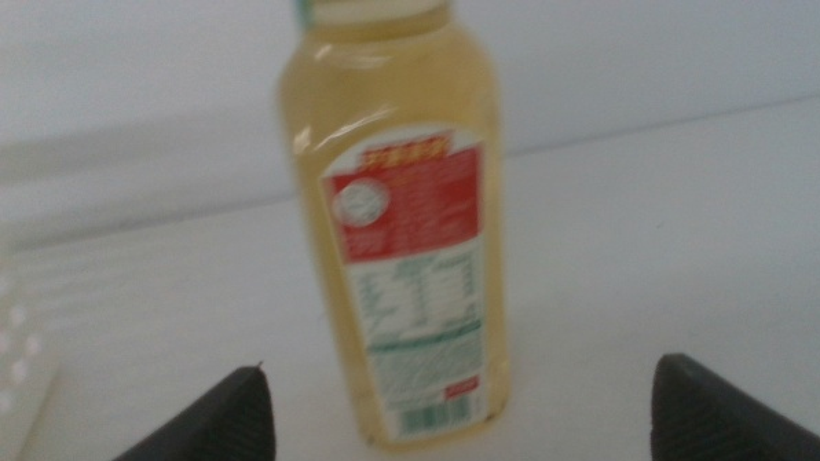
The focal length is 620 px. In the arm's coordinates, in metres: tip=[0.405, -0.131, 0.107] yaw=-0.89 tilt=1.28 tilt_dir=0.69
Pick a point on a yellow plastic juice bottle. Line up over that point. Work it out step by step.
Yellow plastic juice bottle: pixel (390, 91)
Spot straight below the gripper: below the picture
Offset right in the picture ≈ -0.015 m
Offset up in the picture ≈ 0.077 m
Picture right, in the arm's axes = (cos(yaw), sin(yaw)) = (cos(-0.89), sin(-0.89)) = (0.629, -0.777)
Picture up, in the arm's axes = (-sin(yaw), cos(yaw)) = (0.777, 0.629)
Move = offset right × picture right + offset up × picture up = -0.015 × (0.629, -0.777) + 0.077 × (0.777, 0.629) = (0.050, 0.060) m
Target = tip + move = (0.405, -0.131) + (0.050, 0.060) = (0.455, -0.071) m
Distance to move = √(0.050² + 0.060²) = 0.078 m
Lined up before the move (within 0.02 m)? 0.078 ≥ 0.02, so no
